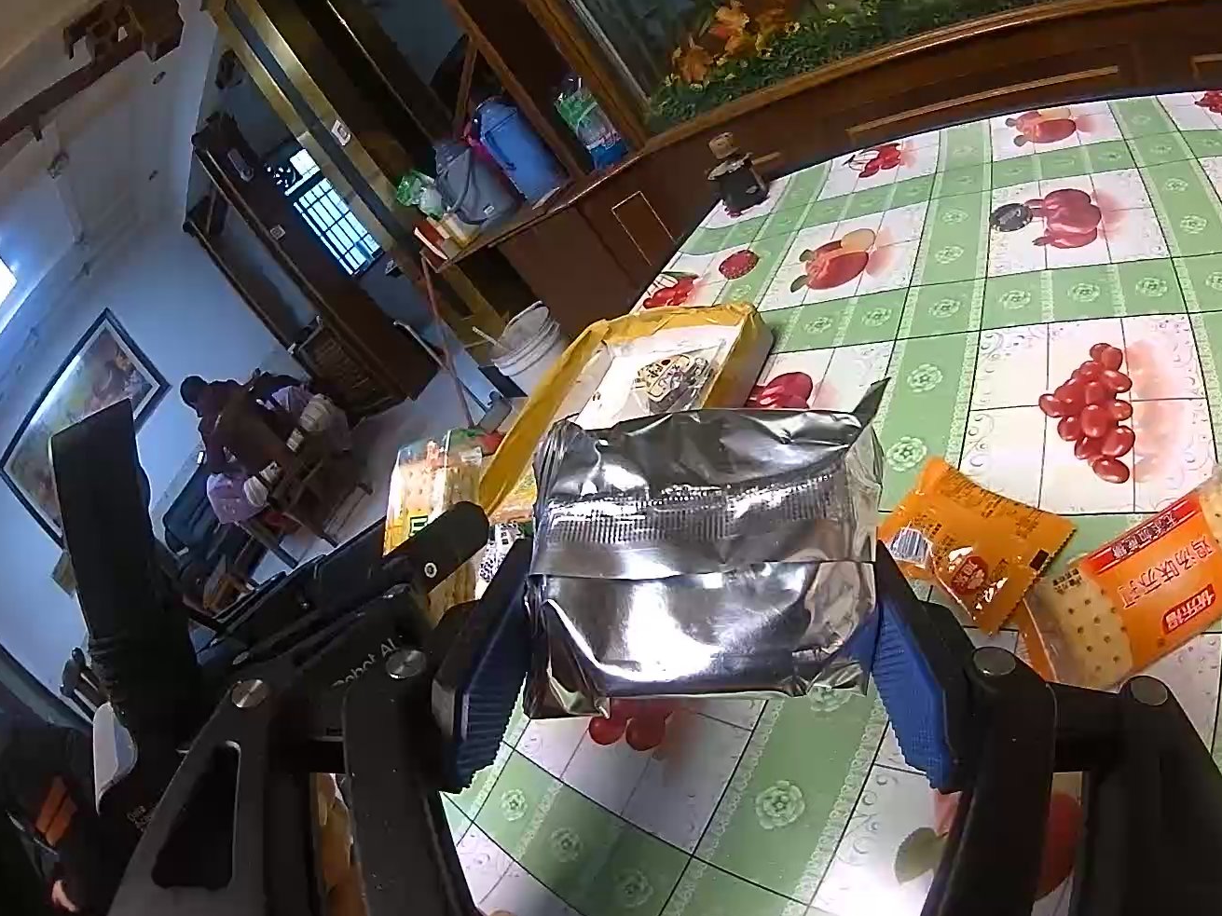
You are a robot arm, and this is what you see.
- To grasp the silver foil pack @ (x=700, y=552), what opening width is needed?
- 6.4 cm
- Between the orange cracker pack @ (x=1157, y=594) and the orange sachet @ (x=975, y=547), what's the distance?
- 8.7 cm
